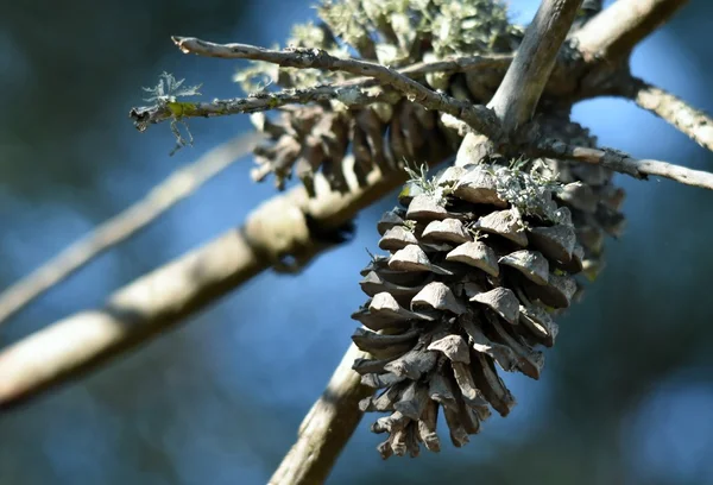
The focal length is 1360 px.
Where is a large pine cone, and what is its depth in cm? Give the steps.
Position in the image: (462, 301)
Edge pixels: (389, 455), (522, 172)
Span in pixels = √((522 − 389)² + (455 − 172)²) = 313 px
Actual span ≈ 9.9 cm
Depth = focal length × actual span ÷ span in pixels = 1360 × 9.9 ÷ 313 = 43.0 cm
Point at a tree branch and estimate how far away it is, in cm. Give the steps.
Position in the image: (314, 93)
Edge pixels: (132, 118), (510, 61)
Span in pixels = √((510 − 132)² + (118 − 61)²) = 382 px
Actual span ≈ 11.4 cm
Depth = focal length × actual span ÷ span in pixels = 1360 × 11.4 ÷ 382 = 40.6 cm
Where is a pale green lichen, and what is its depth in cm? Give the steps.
Position in the image: (175, 106)
Edge pixels: (164, 71), (185, 145)
Span in pixels = √((185 − 164)² + (145 − 71)²) = 77 px
Actual span ≈ 2.2 cm
Depth = focal length × actual span ÷ span in pixels = 1360 × 2.2 ÷ 77 = 38.9 cm
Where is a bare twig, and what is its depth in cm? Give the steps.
Position in the image: (354, 68)
Edge pixels: (174, 37), (492, 113)
Span in pixels = √((492 − 174)² + (113 − 37)²) = 327 px
Actual span ≈ 9.9 cm
Depth = focal length × actual span ÷ span in pixels = 1360 × 9.9 ÷ 327 = 41.2 cm
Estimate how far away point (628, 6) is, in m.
0.542
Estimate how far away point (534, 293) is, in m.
0.437
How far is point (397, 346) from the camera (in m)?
0.432
